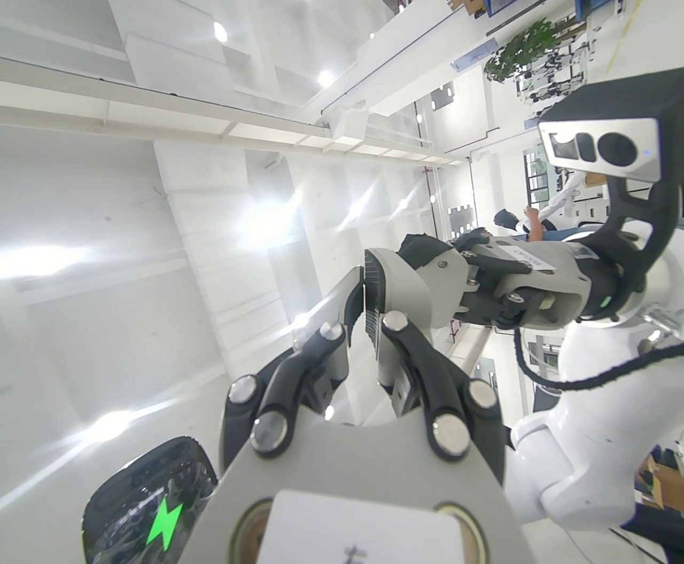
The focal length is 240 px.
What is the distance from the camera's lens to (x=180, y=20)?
3.498 metres

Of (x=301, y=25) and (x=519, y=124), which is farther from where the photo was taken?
(x=519, y=124)

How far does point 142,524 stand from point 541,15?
19.515 ft

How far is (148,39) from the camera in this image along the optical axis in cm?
329.5

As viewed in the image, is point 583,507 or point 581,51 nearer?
point 583,507

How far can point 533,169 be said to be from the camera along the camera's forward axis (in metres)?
5.809

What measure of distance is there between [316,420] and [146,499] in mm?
543

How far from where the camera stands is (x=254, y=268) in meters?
4.509

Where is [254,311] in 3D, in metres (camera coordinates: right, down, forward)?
(-2.047, 0.898, 4.502)

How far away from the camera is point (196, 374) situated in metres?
3.886

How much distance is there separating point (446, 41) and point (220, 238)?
16.524 ft

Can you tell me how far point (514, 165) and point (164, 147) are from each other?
292.38 inches

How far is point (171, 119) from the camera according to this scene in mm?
3453

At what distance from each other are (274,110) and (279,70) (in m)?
0.793

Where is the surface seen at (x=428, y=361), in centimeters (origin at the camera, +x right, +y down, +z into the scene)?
(2.1, 3.1, 7.6)

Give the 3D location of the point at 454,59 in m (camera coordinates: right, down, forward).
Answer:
(1.533, -3.418, 3.974)

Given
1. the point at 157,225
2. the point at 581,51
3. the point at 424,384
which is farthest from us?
the point at 581,51

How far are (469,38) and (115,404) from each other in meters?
7.447

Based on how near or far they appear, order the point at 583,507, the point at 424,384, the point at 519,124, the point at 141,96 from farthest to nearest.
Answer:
the point at 519,124
the point at 141,96
the point at 583,507
the point at 424,384

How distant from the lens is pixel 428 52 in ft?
13.500

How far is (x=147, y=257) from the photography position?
11.889ft

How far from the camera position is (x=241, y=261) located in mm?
4372

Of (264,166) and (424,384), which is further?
(264,166)
